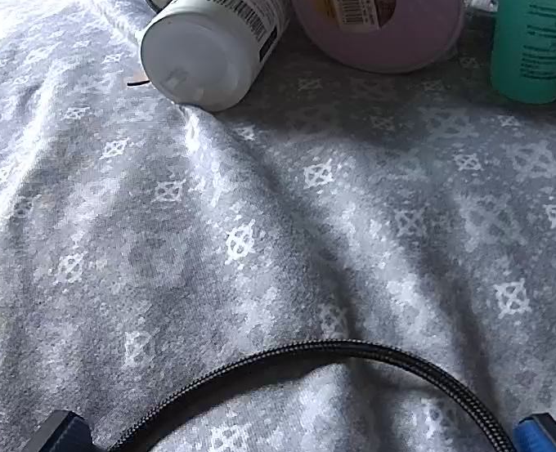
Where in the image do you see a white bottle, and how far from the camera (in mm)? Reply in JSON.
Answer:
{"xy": [221, 25], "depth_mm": 162}

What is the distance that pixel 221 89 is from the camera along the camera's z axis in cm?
17.9

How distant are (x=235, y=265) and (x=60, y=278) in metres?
0.051

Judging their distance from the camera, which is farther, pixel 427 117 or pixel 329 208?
pixel 427 117

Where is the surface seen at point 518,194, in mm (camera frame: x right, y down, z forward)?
(76, -11, 146)

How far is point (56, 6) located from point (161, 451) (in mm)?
327

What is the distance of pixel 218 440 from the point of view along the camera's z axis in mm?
101

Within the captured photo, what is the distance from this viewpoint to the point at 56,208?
152 millimetres

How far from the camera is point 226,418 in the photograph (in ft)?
0.342

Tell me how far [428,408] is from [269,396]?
1.39 inches

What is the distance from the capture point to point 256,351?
0.375 ft

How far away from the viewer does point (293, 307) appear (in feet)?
0.397

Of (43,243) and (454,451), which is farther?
(43,243)

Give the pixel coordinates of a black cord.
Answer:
[499, 444]

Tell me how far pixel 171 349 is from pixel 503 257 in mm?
91

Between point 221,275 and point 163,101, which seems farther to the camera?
point 163,101

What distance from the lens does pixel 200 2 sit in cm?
16.3

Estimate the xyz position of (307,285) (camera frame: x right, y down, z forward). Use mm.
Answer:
(7, 15, 126)

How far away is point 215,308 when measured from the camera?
123 millimetres
